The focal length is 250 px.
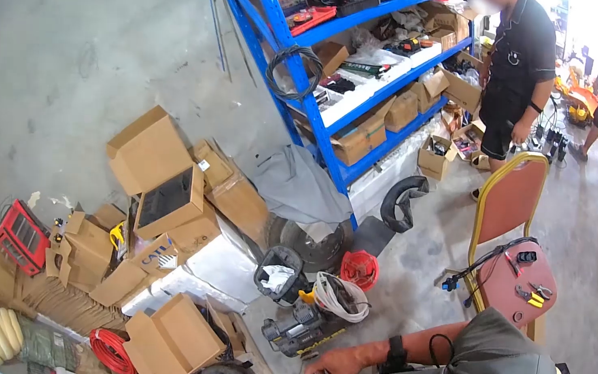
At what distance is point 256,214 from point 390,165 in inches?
36.05

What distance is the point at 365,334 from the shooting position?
3.967 ft

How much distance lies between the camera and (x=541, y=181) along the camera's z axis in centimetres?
64.0

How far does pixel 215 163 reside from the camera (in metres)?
1.203

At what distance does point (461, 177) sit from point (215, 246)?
1713 millimetres

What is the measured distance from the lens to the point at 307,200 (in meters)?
1.325

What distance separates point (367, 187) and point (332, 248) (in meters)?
0.446

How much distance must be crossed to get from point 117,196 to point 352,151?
1.302 metres

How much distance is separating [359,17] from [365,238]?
1331mm

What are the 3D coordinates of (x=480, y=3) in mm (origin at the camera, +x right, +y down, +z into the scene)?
(1152, -1181, 936)

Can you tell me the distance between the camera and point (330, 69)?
3.887 ft

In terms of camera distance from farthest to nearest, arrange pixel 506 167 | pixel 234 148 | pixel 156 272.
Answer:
pixel 234 148
pixel 156 272
pixel 506 167

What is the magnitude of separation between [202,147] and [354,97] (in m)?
0.760

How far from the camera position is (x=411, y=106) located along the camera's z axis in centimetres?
125.5

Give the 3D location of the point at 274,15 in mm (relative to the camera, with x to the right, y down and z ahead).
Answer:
(-90, -545, 659)

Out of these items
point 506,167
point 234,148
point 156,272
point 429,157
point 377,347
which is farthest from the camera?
point 429,157

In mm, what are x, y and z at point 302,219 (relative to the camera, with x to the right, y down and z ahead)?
(16, 177, 1365)

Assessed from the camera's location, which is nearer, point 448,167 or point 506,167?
point 506,167

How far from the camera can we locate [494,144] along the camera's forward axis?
1.092m

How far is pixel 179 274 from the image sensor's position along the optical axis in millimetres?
1082

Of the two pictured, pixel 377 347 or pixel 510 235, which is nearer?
pixel 377 347

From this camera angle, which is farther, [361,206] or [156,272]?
[361,206]

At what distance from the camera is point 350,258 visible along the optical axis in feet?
4.708
